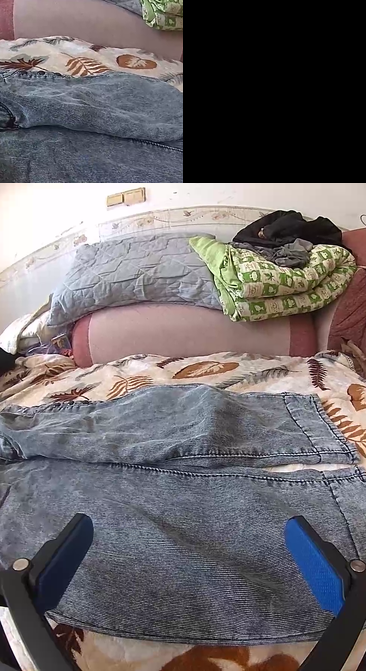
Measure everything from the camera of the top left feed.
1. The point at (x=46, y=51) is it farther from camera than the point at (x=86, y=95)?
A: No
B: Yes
B
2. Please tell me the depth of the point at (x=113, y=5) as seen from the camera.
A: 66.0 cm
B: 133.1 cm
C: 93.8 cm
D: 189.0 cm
A
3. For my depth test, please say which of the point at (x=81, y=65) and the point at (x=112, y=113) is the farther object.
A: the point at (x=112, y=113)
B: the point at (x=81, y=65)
B
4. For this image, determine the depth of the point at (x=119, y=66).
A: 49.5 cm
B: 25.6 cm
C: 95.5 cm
A
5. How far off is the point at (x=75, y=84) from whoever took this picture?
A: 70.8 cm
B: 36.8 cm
B
